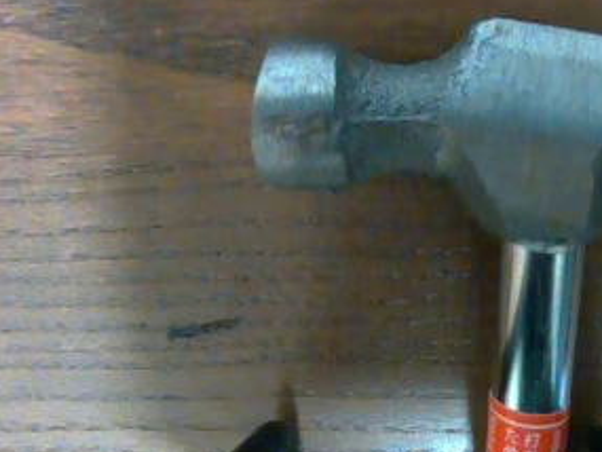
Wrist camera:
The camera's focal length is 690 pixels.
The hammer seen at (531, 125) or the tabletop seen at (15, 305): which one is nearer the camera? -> The hammer.
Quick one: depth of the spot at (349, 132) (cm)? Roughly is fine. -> 7 cm.
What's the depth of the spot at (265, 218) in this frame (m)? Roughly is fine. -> 0.09 m.
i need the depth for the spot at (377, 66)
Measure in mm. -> 73 mm.
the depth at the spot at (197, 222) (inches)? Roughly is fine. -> 4 in.
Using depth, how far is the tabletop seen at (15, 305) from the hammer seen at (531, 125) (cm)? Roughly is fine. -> 7 cm.
